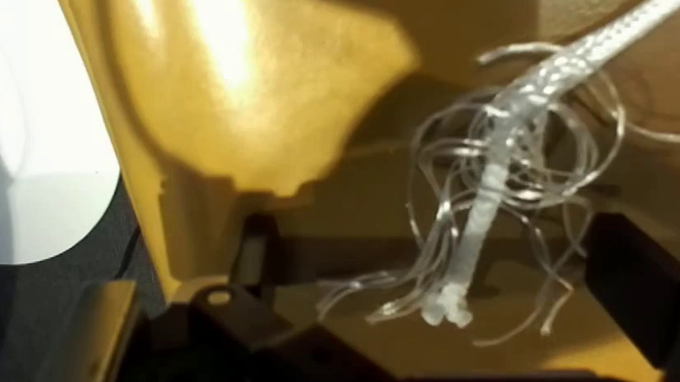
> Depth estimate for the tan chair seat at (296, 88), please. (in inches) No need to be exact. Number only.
6
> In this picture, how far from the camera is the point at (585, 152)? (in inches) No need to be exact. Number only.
6
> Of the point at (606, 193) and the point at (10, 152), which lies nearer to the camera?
point at (606, 193)
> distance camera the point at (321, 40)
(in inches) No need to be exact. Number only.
6
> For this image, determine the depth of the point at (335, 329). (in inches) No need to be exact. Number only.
7
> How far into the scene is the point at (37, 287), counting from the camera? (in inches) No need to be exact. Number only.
45
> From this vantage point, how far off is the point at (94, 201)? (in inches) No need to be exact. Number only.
41
